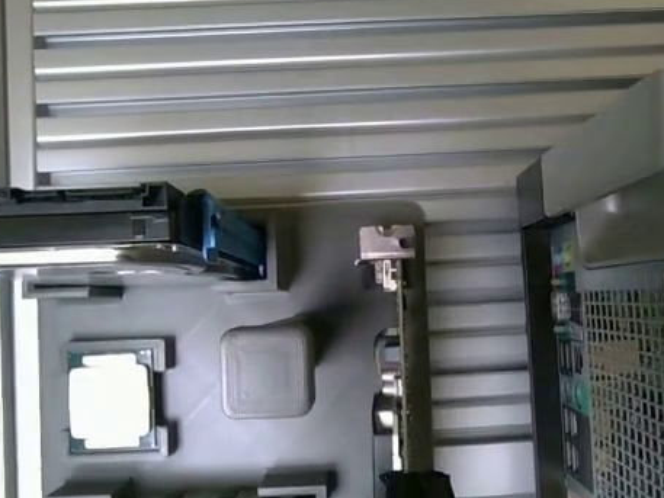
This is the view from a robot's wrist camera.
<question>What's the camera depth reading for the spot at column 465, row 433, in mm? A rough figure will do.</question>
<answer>317 mm</answer>
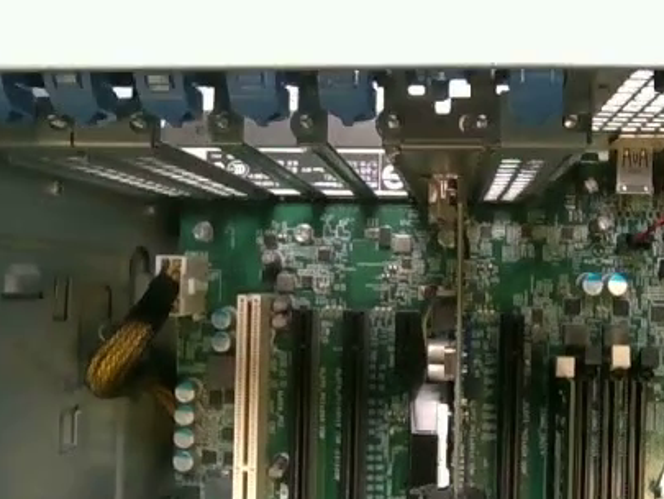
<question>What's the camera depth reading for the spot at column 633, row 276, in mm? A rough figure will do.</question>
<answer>241 mm</answer>
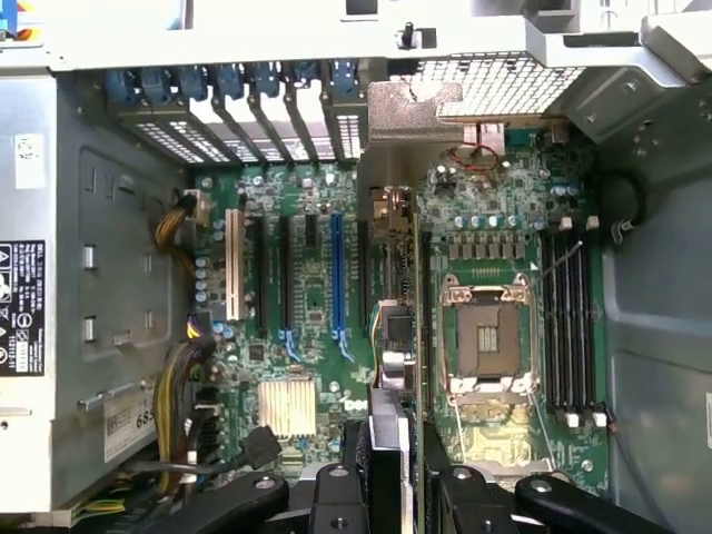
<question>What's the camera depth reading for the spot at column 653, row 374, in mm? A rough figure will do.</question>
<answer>282 mm</answer>
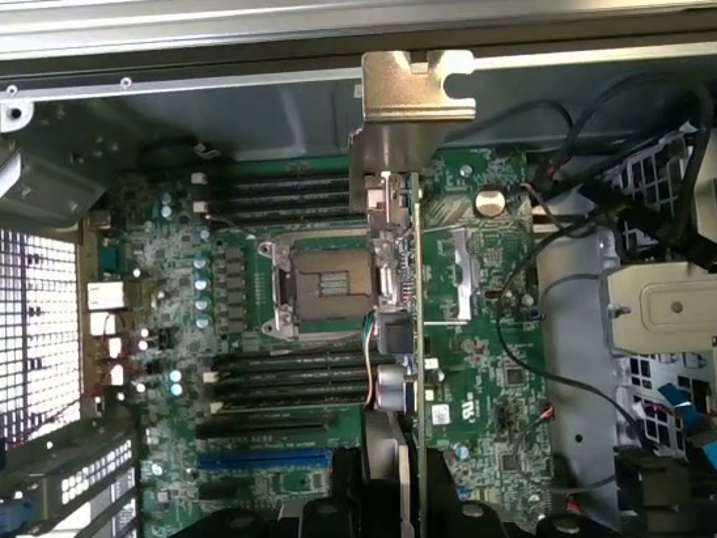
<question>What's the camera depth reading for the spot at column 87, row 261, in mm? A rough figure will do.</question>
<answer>334 mm</answer>
